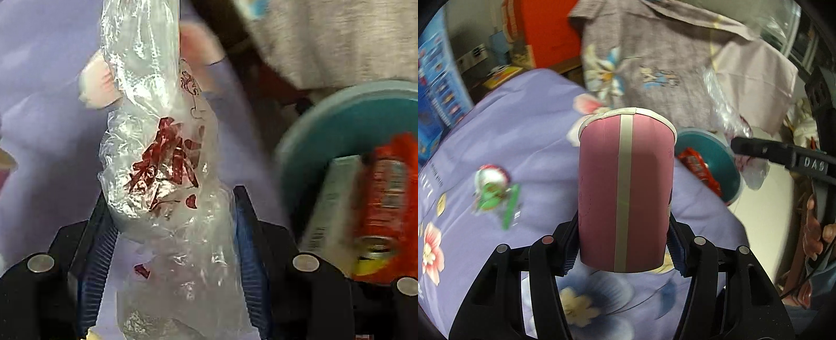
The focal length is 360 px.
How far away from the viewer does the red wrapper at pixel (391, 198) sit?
about 12.2 inches
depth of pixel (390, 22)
about 11.8 inches
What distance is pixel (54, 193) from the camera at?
about 11.4 inches
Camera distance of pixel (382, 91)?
about 12.1 inches
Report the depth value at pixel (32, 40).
about 15.3 inches
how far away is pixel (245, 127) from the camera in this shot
about 11.5 inches
